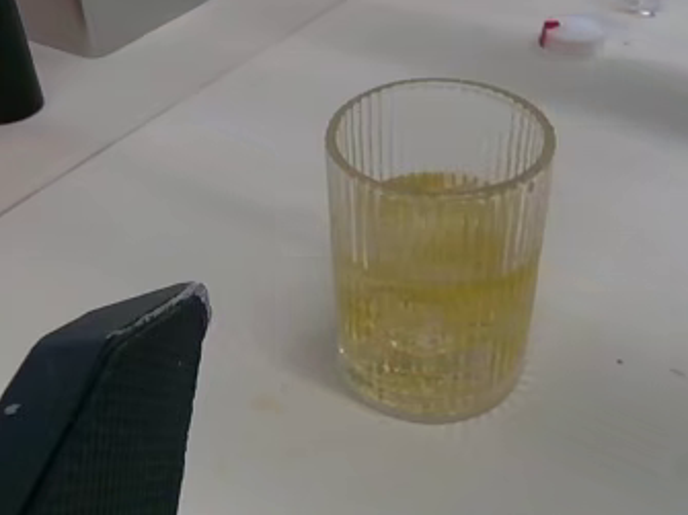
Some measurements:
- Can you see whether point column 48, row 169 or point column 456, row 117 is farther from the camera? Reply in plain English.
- Looks like point column 48, row 169.
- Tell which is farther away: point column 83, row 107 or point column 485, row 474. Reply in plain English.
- Point column 83, row 107 is deeper.
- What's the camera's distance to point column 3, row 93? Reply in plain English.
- Approximately 42.3 centimetres.
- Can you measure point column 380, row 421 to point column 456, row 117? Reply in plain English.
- Around 10.6 centimetres, point to point.
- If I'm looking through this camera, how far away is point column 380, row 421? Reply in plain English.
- About 27.8 centimetres.
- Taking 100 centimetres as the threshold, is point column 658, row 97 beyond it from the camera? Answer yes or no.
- No
